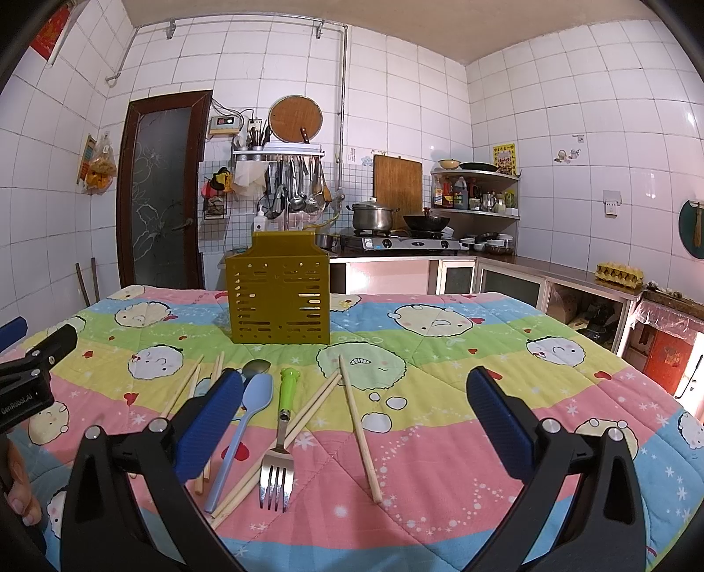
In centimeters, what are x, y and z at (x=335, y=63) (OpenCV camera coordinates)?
(-12.9, -171.4, 153.3)

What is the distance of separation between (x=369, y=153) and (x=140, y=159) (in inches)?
64.82

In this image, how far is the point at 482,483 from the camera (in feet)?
0.482

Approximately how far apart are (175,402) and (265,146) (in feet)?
5.436

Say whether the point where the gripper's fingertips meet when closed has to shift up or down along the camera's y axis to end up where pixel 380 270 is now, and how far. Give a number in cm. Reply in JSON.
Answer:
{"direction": "up", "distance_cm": 13.4}

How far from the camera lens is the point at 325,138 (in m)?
1.662

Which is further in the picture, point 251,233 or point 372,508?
point 251,233

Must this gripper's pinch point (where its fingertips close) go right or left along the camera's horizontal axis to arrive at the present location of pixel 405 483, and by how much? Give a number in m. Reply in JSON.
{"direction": "right", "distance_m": 0.038}

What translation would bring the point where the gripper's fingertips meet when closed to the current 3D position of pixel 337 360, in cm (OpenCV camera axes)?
(-2.1, 5.6, 21.4)

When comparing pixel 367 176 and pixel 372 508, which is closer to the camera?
pixel 372 508

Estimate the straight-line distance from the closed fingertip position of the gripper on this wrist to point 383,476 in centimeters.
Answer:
11.2

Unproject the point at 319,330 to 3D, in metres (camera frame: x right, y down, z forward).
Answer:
(-0.049, 0.061, 0.393)

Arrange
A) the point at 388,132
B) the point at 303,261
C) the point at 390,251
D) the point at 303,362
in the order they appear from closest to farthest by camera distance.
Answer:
the point at 303,362, the point at 303,261, the point at 390,251, the point at 388,132

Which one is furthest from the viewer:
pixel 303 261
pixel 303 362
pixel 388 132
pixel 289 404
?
pixel 388 132

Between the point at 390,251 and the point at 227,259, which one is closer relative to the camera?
the point at 227,259

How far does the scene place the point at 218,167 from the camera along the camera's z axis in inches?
57.39

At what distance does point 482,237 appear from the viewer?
2.096m

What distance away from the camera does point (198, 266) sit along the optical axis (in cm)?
155.8

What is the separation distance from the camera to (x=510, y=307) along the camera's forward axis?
0.504 metres

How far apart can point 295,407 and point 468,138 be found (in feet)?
8.865

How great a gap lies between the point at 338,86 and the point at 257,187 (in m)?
1.011

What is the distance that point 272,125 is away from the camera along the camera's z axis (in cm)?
149.2

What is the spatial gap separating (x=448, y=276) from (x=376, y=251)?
49.8cm

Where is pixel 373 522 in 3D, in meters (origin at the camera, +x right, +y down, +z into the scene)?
(0.014, 0.152, 0.127)

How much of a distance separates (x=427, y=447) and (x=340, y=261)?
114.9 cm

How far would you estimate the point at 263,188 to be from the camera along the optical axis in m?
1.489

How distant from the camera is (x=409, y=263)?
5.020 ft
